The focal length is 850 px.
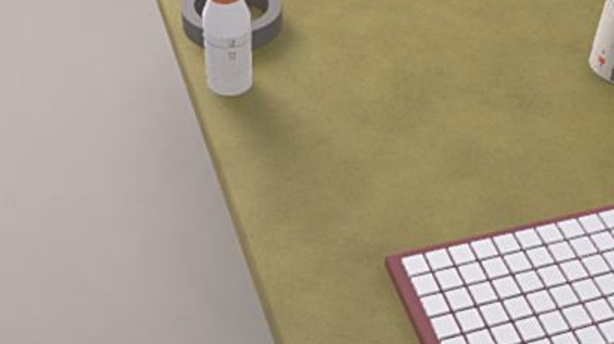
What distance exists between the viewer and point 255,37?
0.843 m

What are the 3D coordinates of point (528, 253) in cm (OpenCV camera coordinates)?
(17.0, 6.3, 64.7)

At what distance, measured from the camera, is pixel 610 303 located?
616 millimetres

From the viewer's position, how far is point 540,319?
0.605 m

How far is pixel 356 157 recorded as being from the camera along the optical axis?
745 millimetres

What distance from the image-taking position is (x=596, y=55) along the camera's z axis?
0.822 meters

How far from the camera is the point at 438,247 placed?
2.147ft

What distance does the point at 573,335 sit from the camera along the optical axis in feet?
1.951

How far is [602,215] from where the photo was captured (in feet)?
2.220

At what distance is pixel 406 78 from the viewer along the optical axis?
82.5cm
